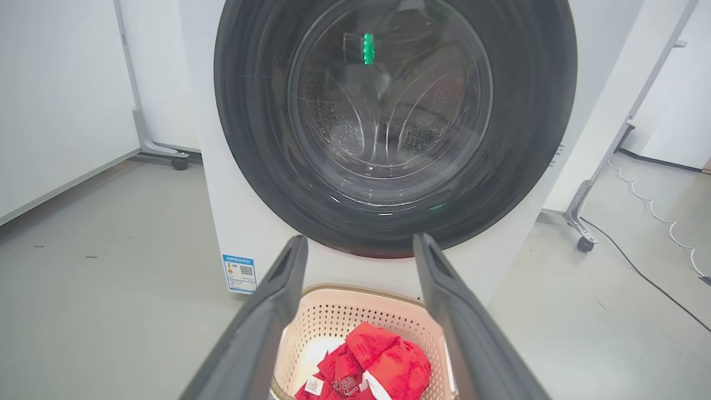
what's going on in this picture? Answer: two dark gripper fingers are held over a basket with red fabric in it, right in front of a front-loading washer with its round door shut.
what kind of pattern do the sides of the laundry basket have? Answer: rows of small holes
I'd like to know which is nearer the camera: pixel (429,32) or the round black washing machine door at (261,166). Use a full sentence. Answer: Measured from the camera, the closer of pixel (429,32) and the round black washing machine door at (261,166) is pixel (429,32).
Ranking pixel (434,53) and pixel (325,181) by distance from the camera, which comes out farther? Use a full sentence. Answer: Comparing how far pixel (434,53) and pixel (325,181) are from the camera, the farther is pixel (325,181).
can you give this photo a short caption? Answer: a gripper reaches toward a basket of red clothes in front of a white washing machine.
